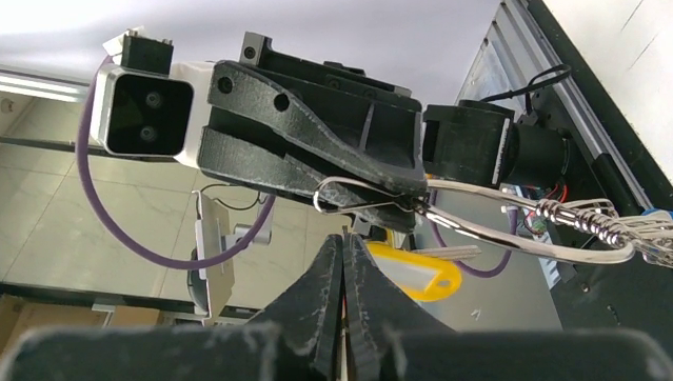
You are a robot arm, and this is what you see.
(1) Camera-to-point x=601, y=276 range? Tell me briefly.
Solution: Approximately 37.7 cm.
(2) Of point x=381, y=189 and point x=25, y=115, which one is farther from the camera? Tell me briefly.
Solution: Probably point x=25, y=115.
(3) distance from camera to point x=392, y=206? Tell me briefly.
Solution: Roughly 15.9 cm from the viewpoint.
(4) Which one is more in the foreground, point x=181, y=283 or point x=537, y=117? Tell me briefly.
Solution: That's point x=537, y=117.
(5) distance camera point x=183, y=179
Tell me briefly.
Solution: Roughly 301.1 cm.
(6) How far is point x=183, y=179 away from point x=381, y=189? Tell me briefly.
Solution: Somewhere around 302.8 cm.
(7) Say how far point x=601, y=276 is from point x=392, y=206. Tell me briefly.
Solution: Looks like 30.7 cm.
